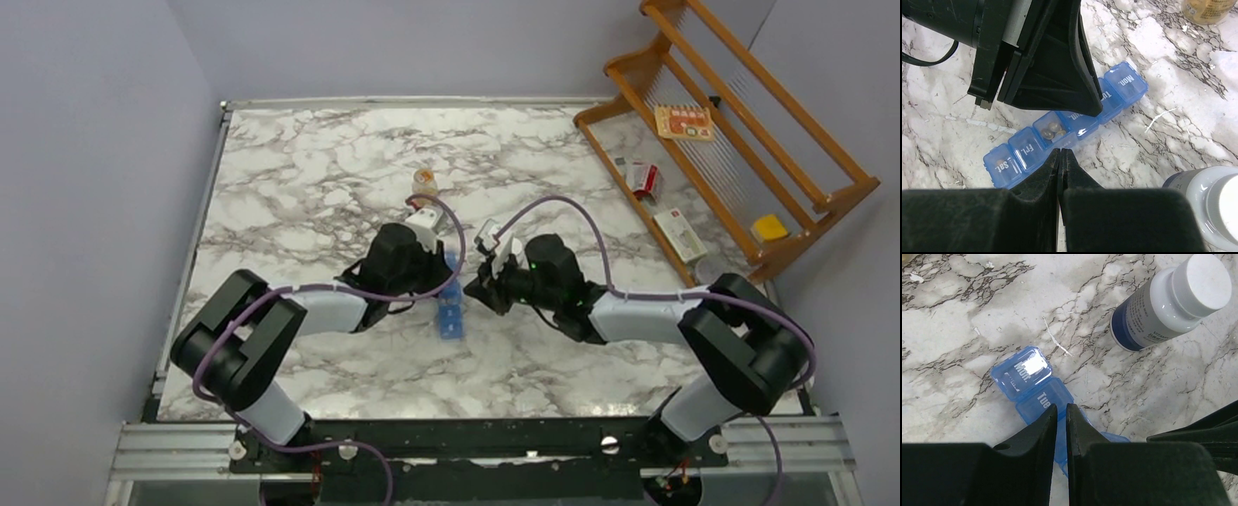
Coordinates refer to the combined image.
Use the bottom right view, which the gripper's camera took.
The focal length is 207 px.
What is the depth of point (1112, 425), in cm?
19.2
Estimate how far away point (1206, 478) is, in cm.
3.0
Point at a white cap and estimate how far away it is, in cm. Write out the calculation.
Location: (1204, 283)
Endpoints: (1178, 301), (1225, 269)
Apparent size = √((1225 − 1178)² + (301 − 269)²) = 57 px
Physical size ≈ 3.8 cm
Depth = focal length × physical size ÷ apparent size = 207 × 3.8 ÷ 57 = 13.8 cm
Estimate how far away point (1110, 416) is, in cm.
19.2
